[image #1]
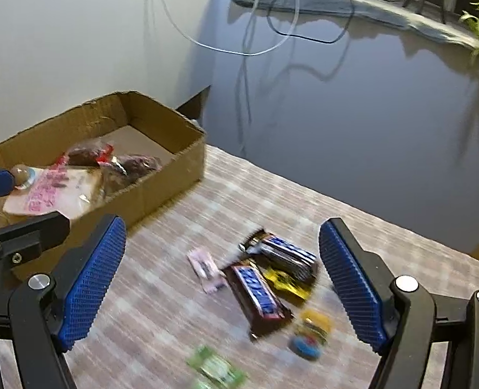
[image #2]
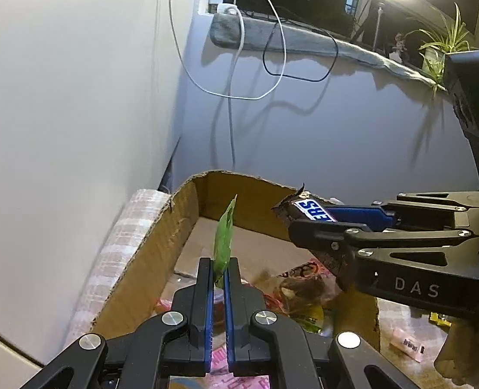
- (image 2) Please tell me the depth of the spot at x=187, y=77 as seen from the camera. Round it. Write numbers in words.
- fifty-two centimetres
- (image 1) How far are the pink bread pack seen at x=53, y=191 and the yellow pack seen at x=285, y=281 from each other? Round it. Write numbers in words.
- twenty-four centimetres
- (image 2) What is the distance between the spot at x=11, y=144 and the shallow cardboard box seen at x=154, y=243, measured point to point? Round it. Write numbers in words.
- eleven centimetres
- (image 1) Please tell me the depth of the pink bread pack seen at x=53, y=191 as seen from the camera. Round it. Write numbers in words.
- twenty-seven centimetres
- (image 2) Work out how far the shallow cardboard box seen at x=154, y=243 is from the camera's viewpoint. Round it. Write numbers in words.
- seventeen centimetres
